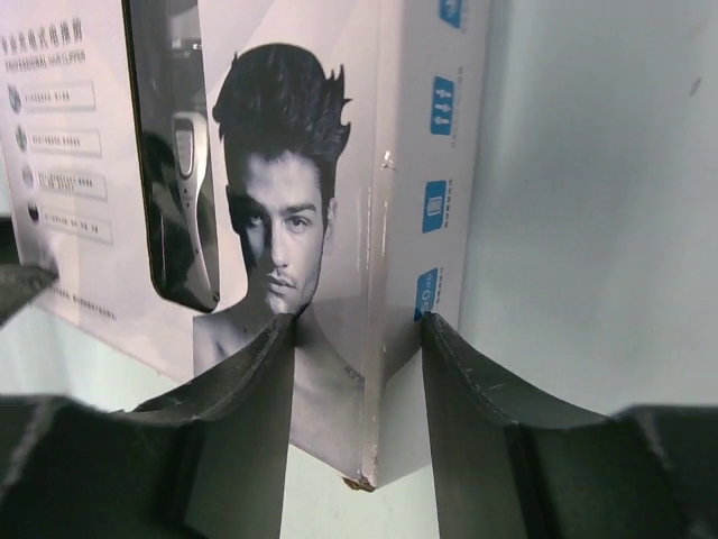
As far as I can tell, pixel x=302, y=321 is 0.143m from the camera.
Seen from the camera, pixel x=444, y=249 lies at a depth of 0.150m.
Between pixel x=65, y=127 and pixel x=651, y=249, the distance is 0.254m.
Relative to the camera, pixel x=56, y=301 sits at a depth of 0.256m.
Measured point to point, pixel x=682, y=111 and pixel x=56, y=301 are 0.305m apart.
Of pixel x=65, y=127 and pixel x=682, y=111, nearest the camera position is pixel x=682, y=111.
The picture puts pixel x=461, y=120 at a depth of 0.143m.
